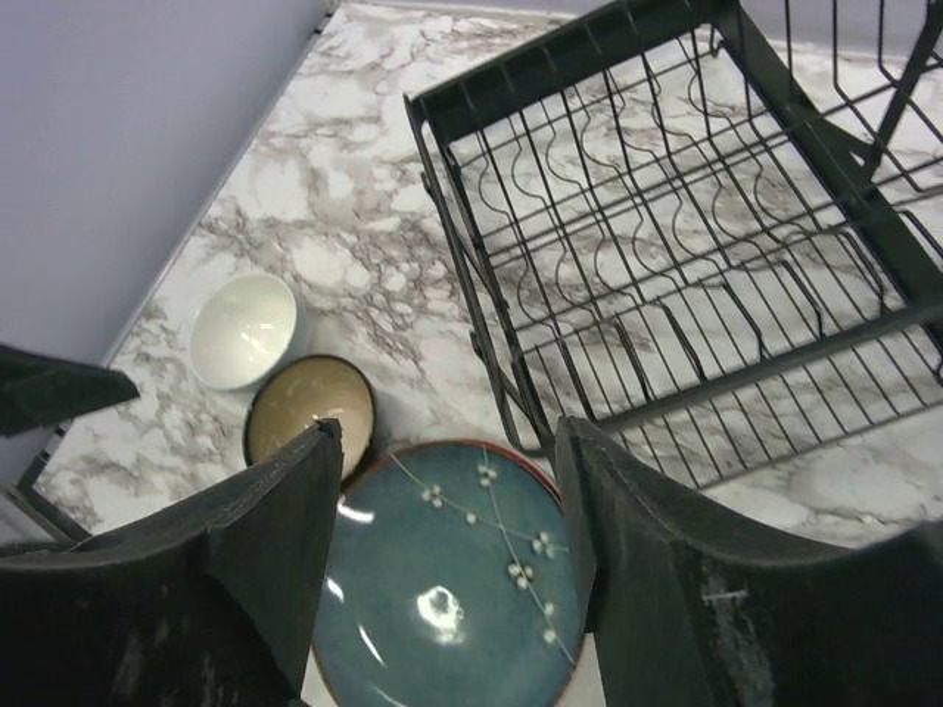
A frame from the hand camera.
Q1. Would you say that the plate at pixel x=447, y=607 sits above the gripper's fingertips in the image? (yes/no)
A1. No.

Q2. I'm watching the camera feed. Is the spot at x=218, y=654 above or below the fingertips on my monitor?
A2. Below.

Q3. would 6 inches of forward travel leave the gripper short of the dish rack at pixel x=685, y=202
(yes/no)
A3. Yes.

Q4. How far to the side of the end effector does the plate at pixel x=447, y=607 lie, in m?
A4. left 0.015

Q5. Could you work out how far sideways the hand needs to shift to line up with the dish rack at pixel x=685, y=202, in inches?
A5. right 7.7

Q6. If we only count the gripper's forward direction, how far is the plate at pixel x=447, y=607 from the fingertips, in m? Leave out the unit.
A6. 0.050

